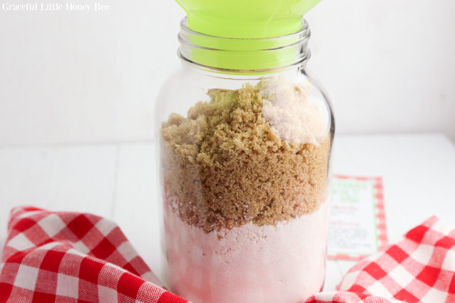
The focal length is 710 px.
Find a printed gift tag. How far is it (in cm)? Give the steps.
Position in the image: (356, 218)
Endpoints: (353, 259), (359, 177)
Size in pixels = sqrt((359 - 353)**2 + (259 - 177)**2) = 82 px
True size ~ 6.1 cm
Distance from the camera = focal length * true size / size in pixels = 710 * 6.1 / 82 = 52.8 cm
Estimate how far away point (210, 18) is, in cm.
37.5
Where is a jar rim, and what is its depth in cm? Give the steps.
Position in the image: (244, 51)
Endpoints: (178, 49), (310, 52)
Size in pixels = sqrt((310 - 178)**2 + (52 - 49)**2) = 132 px
True size ~ 7.0 cm
Distance from the camera = focal length * true size / size in pixels = 710 * 7.0 / 132 = 37.7 cm
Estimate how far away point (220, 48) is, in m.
0.377
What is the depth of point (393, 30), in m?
0.620
